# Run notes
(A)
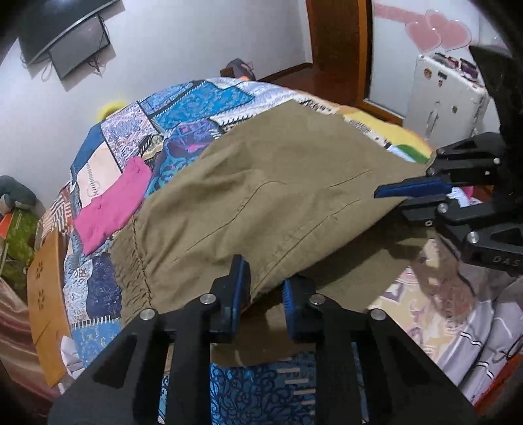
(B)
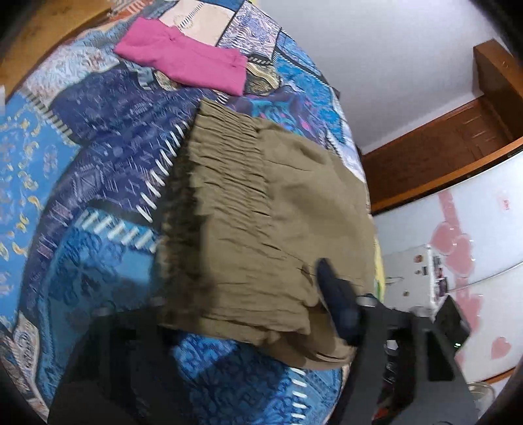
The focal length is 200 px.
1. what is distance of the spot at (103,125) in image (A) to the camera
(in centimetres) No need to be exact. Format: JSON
{"value_cm": 50}
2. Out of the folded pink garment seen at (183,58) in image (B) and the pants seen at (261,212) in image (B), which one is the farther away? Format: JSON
{"value": "folded pink garment"}
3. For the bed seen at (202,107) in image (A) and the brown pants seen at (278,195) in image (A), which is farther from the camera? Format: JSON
{"value": "bed"}
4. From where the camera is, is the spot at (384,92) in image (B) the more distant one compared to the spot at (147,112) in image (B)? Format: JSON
{"value": true}
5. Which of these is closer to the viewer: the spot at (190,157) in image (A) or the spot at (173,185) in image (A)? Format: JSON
{"value": "spot at (173,185) in image (A)"}
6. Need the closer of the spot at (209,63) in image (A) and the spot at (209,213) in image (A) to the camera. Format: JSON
{"value": "spot at (209,213) in image (A)"}
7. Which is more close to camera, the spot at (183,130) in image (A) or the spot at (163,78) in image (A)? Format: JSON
{"value": "spot at (183,130) in image (A)"}
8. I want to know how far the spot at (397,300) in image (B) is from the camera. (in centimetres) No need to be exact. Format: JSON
{"value_cm": 79}
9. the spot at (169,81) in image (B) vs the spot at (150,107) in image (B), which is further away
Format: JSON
{"value": "spot at (169,81) in image (B)"}
